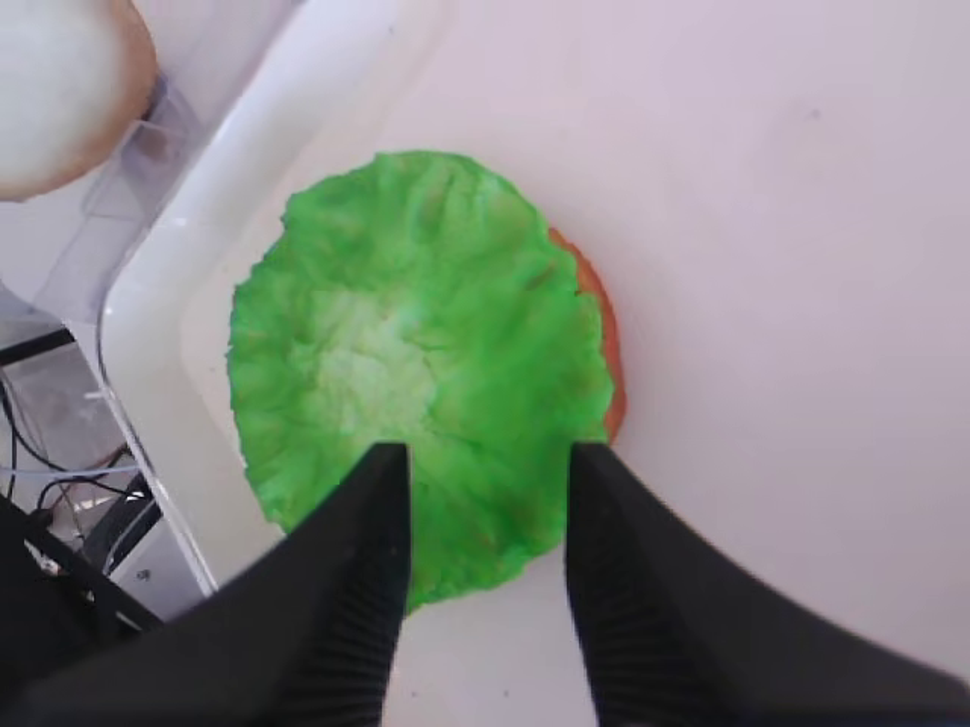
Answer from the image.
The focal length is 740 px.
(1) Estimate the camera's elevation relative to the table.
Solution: 0.183 meters.
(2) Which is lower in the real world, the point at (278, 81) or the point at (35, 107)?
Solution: The point at (278, 81).
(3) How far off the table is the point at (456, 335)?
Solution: 0.054 meters.
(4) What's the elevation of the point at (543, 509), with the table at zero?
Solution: 0.046 meters.
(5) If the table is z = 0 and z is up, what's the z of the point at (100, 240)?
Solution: 0.000 meters.
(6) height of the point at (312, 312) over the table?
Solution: 0.058 meters.
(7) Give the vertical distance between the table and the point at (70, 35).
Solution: 0.039 meters.
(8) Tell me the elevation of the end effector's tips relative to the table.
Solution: 0.078 meters.
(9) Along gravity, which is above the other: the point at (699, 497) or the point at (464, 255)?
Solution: The point at (464, 255).
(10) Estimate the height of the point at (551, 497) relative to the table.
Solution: 0.045 meters.
